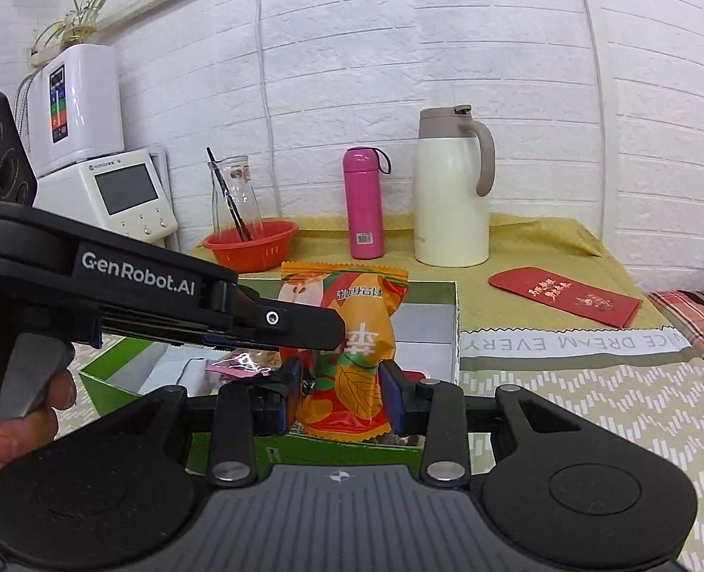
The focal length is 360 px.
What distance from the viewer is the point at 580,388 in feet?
0.866

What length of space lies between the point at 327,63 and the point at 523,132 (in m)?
0.394

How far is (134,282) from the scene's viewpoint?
7.5 centimetres

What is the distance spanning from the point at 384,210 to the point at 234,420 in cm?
65.6

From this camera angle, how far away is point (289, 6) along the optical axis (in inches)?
22.79

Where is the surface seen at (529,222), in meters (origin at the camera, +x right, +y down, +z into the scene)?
(0.330, -0.115, 0.616)

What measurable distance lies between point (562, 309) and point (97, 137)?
92.0 centimetres

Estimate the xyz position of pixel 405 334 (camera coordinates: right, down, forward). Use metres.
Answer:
(0.054, 0.049, 0.367)

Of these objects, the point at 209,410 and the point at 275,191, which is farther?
the point at 275,191

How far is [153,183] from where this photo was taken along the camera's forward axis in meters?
0.754

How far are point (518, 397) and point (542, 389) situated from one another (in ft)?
0.760

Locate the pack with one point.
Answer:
(353, 348)

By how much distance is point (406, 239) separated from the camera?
690 mm

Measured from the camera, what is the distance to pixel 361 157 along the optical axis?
605 millimetres

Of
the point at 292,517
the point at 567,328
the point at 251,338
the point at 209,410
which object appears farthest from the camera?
the point at 567,328

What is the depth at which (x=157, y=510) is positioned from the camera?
42 mm

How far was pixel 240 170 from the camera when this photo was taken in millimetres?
611

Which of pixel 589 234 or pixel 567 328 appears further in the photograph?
pixel 589 234
